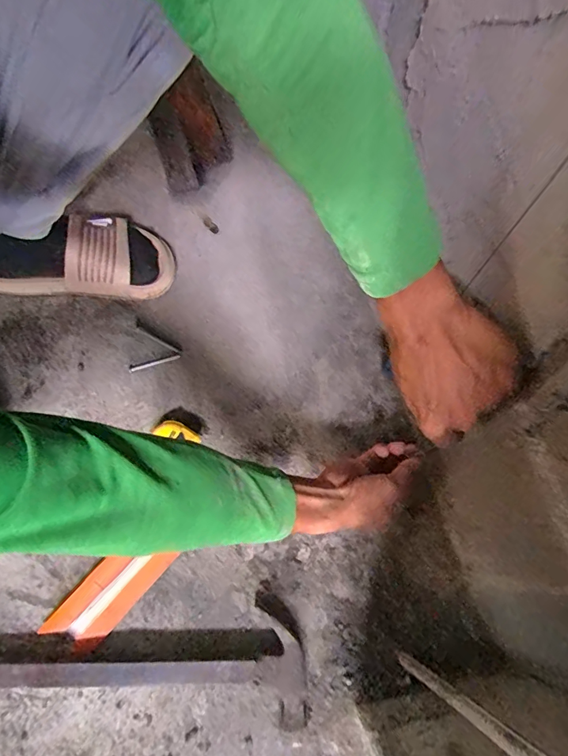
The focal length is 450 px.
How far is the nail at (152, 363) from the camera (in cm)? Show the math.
Opposite edges: (128, 370), (181, 355)
Actual size: about 7.6 cm
Apparent size = sqrt((181 - 128)^2 + (370 - 355)^2) = 55 px
Depth = focal length * actual size / apparent size = 450 * 7.6 / 55 = 62.2 cm
